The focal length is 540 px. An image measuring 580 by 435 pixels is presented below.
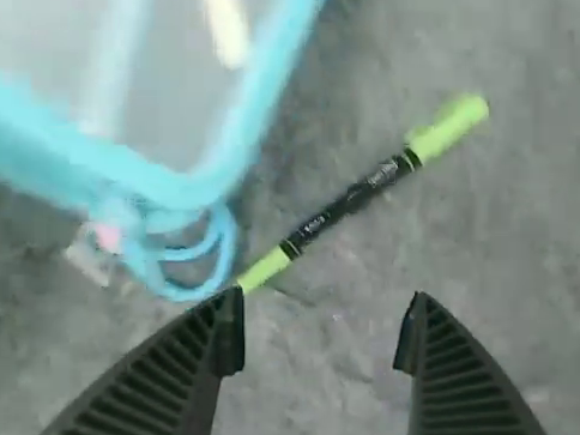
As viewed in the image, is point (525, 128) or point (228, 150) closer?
point (228, 150)

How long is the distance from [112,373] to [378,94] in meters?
0.20

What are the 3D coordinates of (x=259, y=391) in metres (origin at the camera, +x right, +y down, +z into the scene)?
(-0.014, 0.082, 0.254)

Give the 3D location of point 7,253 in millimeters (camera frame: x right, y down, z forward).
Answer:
(-129, 17, 249)

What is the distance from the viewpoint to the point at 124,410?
9.0cm

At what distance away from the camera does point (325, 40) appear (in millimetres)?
256

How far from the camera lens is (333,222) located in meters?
0.25

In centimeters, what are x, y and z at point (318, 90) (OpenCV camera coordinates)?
(1.3, -6.0, 25.6)

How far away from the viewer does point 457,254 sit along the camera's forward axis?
25.8 cm

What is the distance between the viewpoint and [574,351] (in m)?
0.26

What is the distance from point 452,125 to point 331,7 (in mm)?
79

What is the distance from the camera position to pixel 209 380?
108mm

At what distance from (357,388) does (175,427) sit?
180 millimetres

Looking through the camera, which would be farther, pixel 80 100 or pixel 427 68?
pixel 427 68

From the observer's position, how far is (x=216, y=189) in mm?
177

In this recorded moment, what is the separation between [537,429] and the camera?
87 mm

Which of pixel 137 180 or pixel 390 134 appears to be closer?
pixel 137 180

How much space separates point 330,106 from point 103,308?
14.2 cm

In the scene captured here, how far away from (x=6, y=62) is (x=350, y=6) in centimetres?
15.4

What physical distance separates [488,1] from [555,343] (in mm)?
168

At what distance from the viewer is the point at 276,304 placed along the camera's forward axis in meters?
0.25
